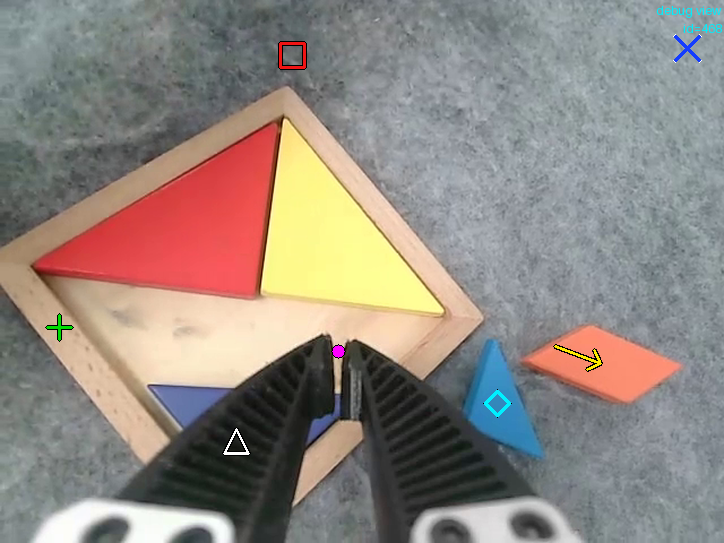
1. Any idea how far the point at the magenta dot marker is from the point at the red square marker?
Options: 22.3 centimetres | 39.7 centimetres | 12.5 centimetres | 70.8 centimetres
12.5 centimetres
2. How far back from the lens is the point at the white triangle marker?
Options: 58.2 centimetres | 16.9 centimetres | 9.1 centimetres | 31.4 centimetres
9.1 centimetres
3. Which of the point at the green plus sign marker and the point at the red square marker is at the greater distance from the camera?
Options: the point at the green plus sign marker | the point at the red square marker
the point at the red square marker
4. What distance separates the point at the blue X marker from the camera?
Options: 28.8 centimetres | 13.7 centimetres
28.8 centimetres
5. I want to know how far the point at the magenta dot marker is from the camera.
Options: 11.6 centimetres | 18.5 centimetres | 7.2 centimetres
18.5 centimetres
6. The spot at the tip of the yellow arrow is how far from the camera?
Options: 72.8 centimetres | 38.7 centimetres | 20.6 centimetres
20.6 centimetres
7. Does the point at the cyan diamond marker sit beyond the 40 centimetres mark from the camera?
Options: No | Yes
No
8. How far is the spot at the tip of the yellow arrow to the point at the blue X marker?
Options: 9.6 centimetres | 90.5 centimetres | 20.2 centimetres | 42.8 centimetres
20.2 centimetres
